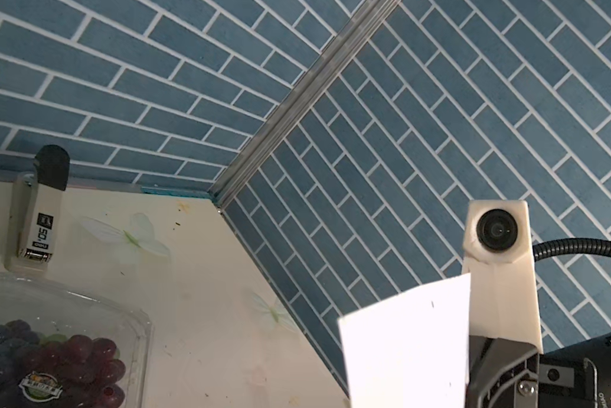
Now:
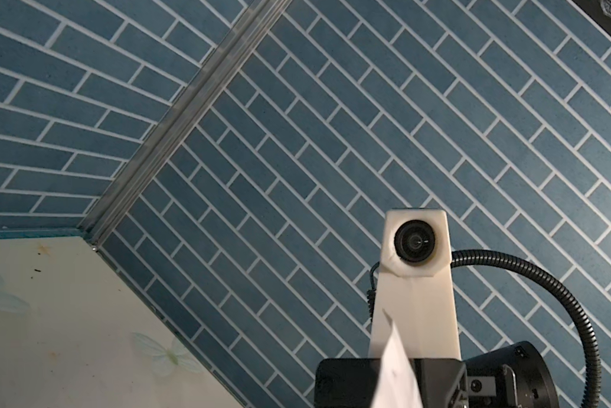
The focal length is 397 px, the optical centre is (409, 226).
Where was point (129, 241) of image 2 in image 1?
[246, 208]
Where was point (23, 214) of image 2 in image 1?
[170, 175]
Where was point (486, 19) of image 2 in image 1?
[610, 9]
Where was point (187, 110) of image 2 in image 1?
[305, 93]
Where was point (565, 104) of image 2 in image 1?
out of view
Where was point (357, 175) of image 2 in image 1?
[455, 164]
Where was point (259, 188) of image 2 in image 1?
[361, 170]
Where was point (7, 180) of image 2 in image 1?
[163, 145]
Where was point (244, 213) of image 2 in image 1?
[345, 192]
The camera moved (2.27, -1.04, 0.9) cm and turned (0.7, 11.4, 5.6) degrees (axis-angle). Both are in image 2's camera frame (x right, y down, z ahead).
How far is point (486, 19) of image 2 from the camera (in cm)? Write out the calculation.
Match in image 1: (610, 9)
Lens distortion: small, but non-square pixels can throw off triangulation
Estimated depth ≈ 68.3 cm
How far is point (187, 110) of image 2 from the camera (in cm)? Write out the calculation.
Match in image 1: (305, 93)
Lens distortion: small, but non-square pixels can throw off triangulation
Estimated depth ≈ 69.5 cm
